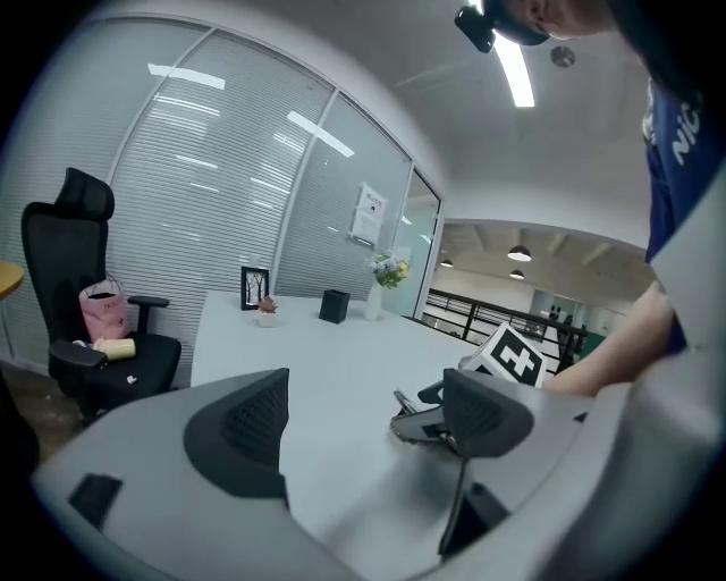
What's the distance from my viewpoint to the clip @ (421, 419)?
7.2 in
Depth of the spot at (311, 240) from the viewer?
44.8 in
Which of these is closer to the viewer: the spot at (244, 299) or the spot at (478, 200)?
the spot at (244, 299)
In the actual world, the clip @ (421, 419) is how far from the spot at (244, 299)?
24.5 in
